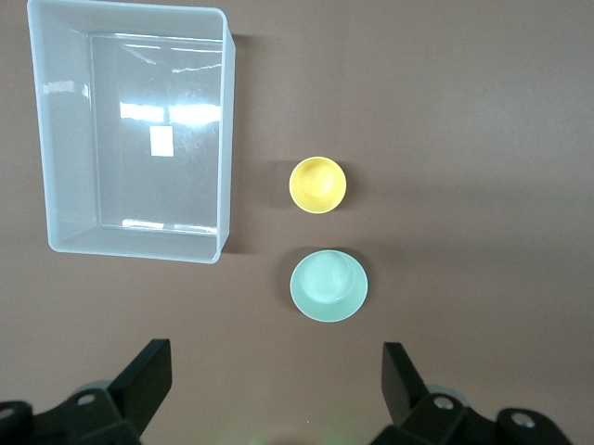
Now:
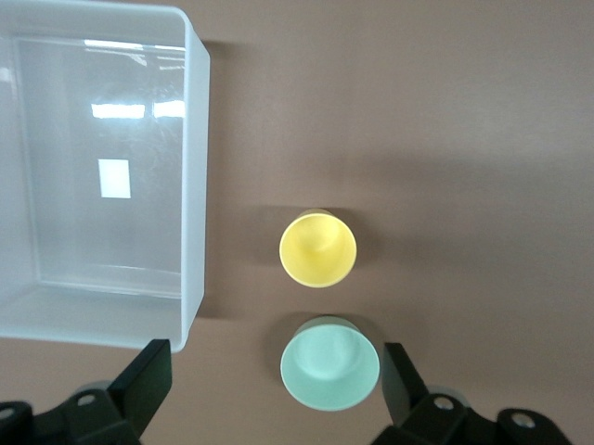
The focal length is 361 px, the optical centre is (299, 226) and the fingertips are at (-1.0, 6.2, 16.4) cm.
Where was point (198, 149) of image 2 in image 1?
[228, 114]
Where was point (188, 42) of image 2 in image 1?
[225, 35]
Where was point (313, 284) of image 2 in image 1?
[314, 218]
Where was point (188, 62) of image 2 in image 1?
[224, 50]
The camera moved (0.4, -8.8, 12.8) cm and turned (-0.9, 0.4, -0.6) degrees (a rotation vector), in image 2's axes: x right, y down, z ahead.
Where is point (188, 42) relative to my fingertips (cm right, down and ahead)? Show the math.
In image 1: (225, 35)
Lens distortion: small
With the camera's turn undone = (225, 35) rotated by (0.9, -0.4, 0.6) degrees = (224, 27)
Disparity in x = 224 - 188 = 36 px
Pixels from centre = 224 - 299 = -75 px
Depth = (focal length × move right - pixels from centre × move ahead) / disparity = (361 × 0.4 - (-75) × 12.8) / 36 = (144.4 - (-960)) / 36 = 1104.4 / 36 = 30.7 cm
Right of the camera ≈ -9.5 cm
Down from the camera ≈ -15.9 cm
Offset = (right, down, depth) - fingertips = (-9.5, -15.9, 30.7) - (-1.0, 6.2, 16.4) = (-8.5, -22.1, 14.3) cm
Between the fingers? no
